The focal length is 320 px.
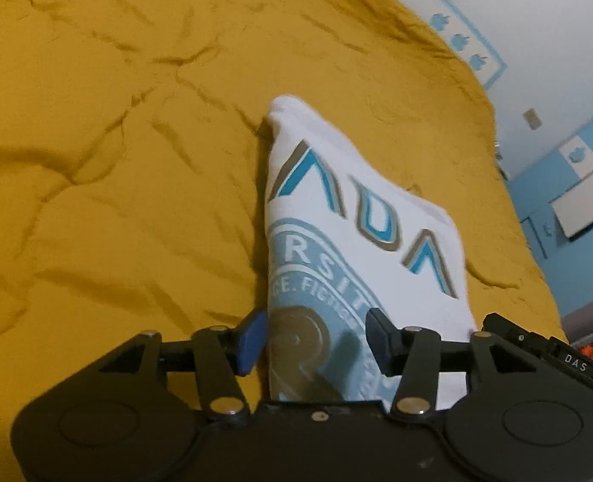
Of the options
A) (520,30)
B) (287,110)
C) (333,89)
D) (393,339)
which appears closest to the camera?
(393,339)

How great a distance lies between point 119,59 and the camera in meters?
0.228

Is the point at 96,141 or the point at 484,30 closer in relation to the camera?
the point at 96,141

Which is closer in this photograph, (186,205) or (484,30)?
(186,205)

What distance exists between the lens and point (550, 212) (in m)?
1.574

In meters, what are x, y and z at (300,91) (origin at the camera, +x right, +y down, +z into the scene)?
(0.003, -0.207, 0.405)

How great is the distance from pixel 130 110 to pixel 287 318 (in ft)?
0.644

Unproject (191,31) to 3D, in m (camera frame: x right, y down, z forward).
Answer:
(-0.139, -0.263, 0.323)

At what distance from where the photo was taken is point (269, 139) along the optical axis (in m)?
0.307

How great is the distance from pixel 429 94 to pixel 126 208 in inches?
46.03

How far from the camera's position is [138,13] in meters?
0.273

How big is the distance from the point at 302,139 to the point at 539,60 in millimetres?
2099

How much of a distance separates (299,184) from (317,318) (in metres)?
0.112

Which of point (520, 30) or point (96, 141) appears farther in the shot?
point (520, 30)

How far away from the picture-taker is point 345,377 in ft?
0.536

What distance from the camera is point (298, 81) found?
420 millimetres

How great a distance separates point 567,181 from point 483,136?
3.025 feet

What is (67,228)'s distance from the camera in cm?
13.9

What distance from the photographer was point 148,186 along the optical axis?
0.637 feet

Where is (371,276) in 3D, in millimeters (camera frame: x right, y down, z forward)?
(57, 27, 236)

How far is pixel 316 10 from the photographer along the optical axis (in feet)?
2.667

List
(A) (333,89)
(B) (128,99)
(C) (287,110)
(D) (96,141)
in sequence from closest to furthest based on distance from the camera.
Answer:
(D) (96,141), (B) (128,99), (C) (287,110), (A) (333,89)

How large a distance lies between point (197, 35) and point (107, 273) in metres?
0.332
